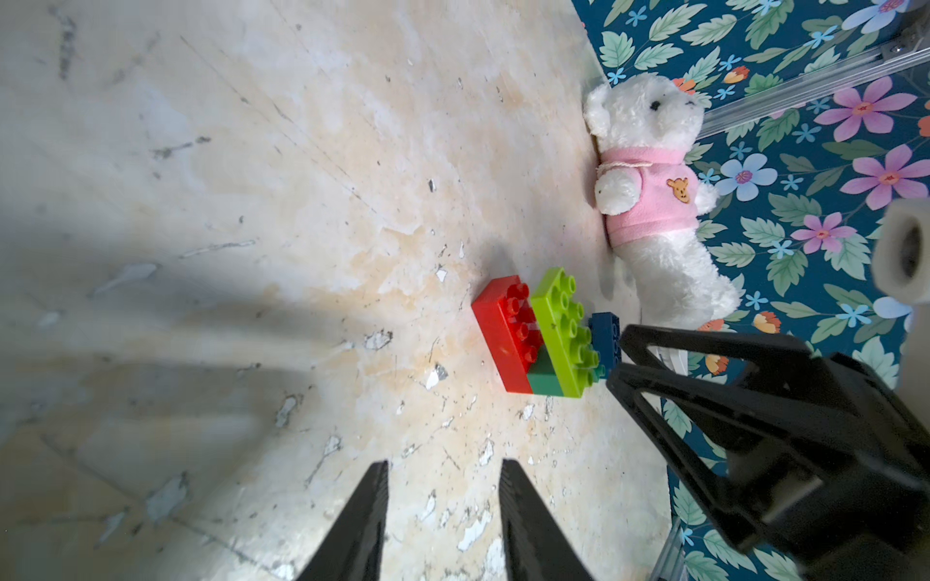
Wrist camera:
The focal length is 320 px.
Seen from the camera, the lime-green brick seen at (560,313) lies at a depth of 160 millimetres.
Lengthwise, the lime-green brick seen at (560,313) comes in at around 63 millimetres.
